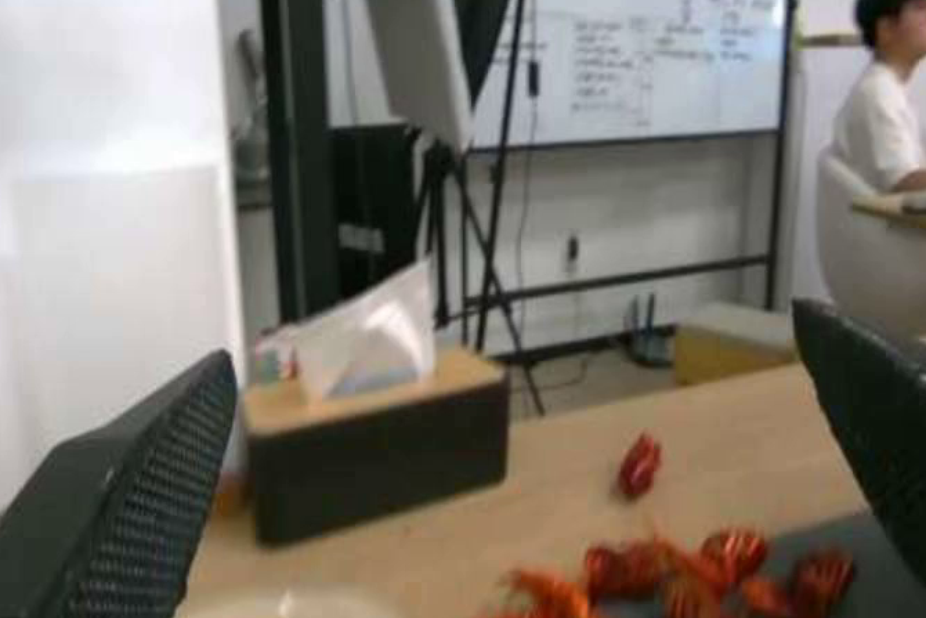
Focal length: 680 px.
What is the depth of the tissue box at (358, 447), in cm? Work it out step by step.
True size: about 22.2 cm
Edge pixels: (249, 469), (507, 419)
Apparent size = sqrt((507 - 249)^2 + (469 - 419)^2) = 263 px
Distance = focal length * true size / apparent size = 680 * 22.2 / 263 = 57.4 cm
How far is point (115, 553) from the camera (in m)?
0.081
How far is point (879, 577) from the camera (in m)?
0.483
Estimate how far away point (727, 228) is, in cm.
334.3
